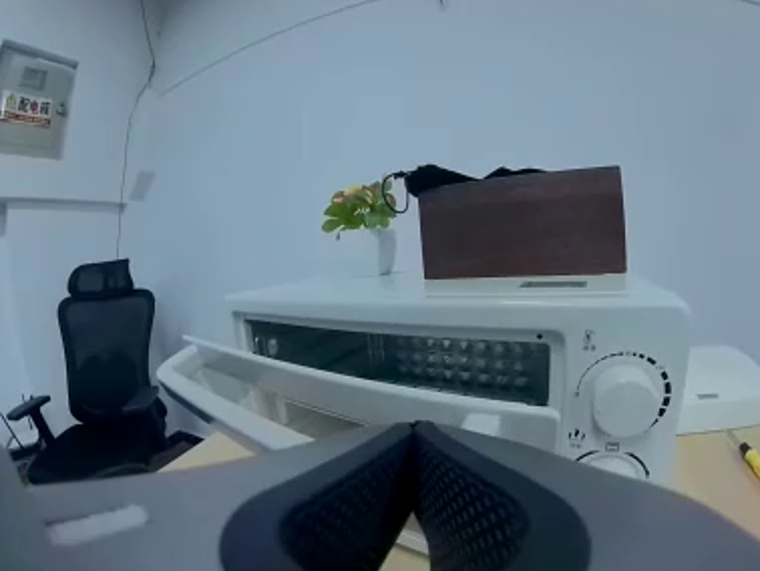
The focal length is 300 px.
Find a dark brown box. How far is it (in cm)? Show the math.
Location: (523, 224)
Edge pixels: (420, 231), (623, 220)
Size in pixels = sqrt((623 - 420)^2 + (231 - 220)^2) = 203 px
True size: about 19.5 cm
Depth = focal length * true size / size in pixels = 300 * 19.5 / 203 = 28.8 cm
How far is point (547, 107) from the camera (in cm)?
91.5
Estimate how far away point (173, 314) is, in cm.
143.6
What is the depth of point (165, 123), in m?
1.349
